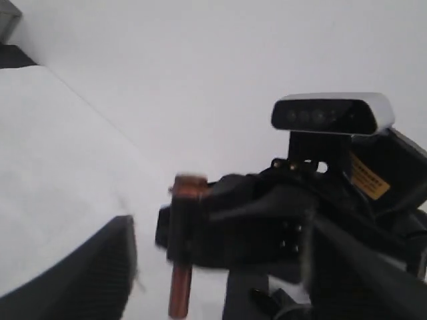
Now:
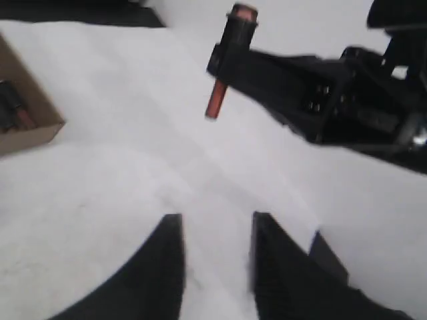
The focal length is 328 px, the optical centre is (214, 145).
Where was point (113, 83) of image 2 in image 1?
out of view
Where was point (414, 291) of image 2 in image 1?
hidden
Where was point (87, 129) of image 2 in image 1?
out of view
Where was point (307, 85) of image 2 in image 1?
moved
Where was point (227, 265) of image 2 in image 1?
out of view
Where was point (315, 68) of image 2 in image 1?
moved
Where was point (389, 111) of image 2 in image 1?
moved
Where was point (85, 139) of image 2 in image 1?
out of view
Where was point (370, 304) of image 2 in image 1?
on the gripper
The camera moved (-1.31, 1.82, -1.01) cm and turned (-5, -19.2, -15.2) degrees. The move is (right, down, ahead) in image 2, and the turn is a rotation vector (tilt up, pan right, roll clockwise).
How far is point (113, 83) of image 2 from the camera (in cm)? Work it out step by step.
Match in image 1: out of view, so can't triangulate
Depth by eye ≈ 49.2 cm
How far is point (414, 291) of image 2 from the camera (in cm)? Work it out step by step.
Match in image 1: hidden, so can't triangulate
Depth by eye ≈ 65.1 cm
